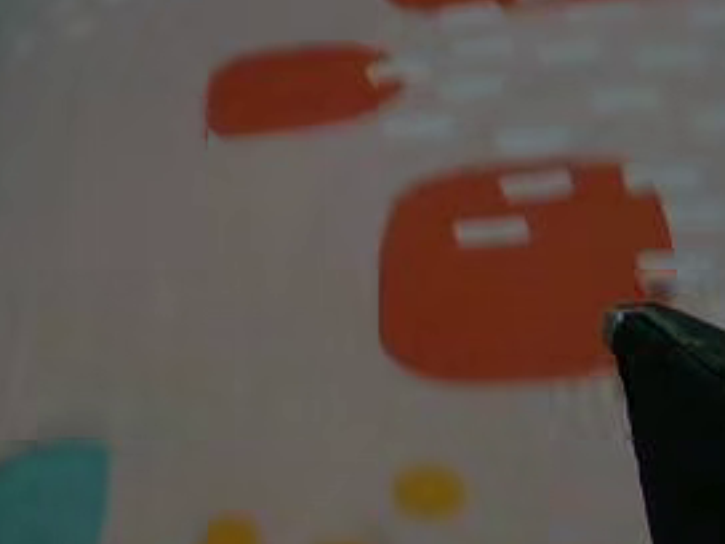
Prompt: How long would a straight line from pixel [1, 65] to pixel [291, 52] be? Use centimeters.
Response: ~12.0 cm

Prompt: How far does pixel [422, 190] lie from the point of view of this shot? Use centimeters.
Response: ~28.4 cm

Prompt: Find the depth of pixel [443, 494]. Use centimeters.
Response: ~24.6 cm

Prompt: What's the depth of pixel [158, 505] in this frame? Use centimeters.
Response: ~25.7 cm

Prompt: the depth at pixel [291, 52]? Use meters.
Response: ~0.325 m

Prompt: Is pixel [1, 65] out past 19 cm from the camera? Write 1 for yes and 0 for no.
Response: 1

